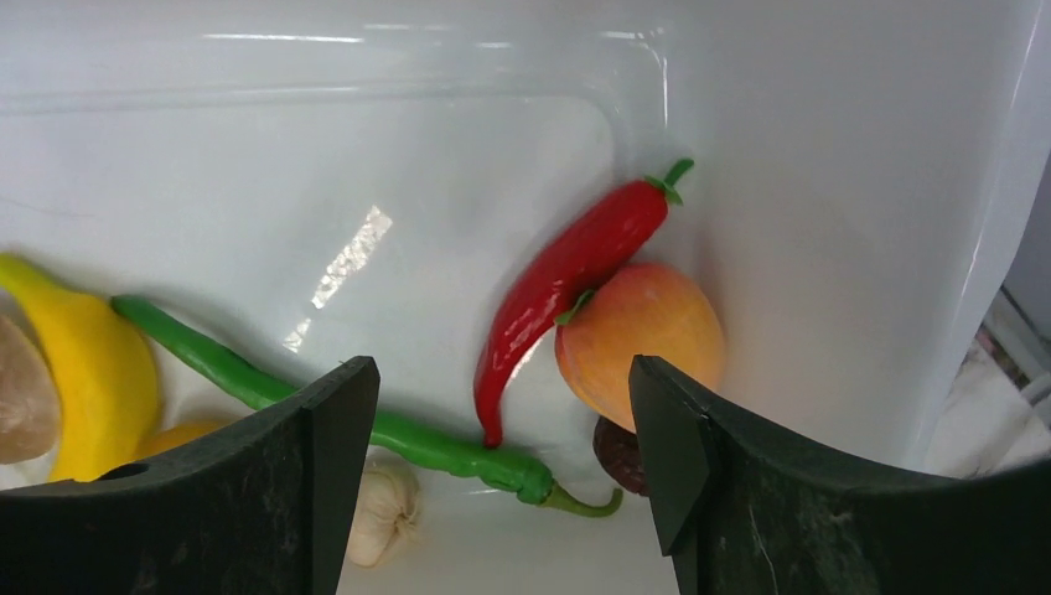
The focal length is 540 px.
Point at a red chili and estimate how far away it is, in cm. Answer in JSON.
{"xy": [570, 267], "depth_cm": 24.0}
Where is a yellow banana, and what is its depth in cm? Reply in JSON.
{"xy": [93, 372], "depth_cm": 23.8}
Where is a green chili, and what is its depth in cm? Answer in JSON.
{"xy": [425, 444], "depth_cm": 27.3}
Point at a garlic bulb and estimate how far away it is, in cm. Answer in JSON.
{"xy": [382, 495], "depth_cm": 27.1}
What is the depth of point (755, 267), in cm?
20.7
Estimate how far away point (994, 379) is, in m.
0.32
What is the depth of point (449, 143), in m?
0.24
